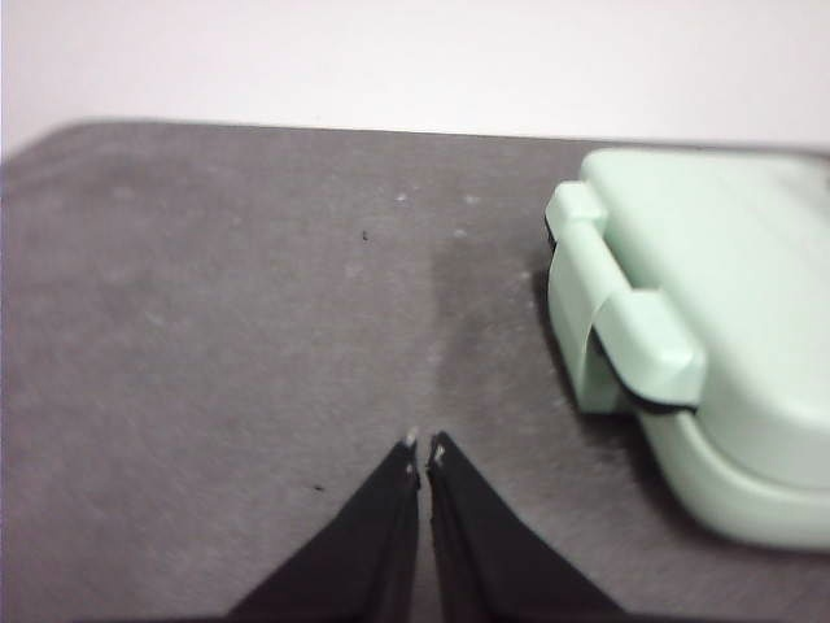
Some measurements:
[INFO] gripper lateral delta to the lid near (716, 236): 13.8 centimeters to the right
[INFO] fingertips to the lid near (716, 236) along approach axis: 17.3 centimeters
